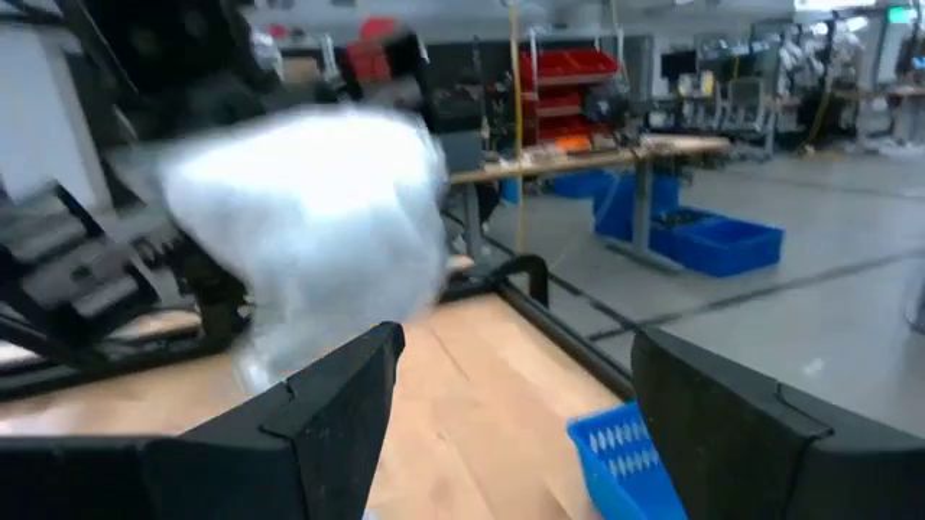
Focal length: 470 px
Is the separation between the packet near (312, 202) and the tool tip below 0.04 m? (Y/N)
N
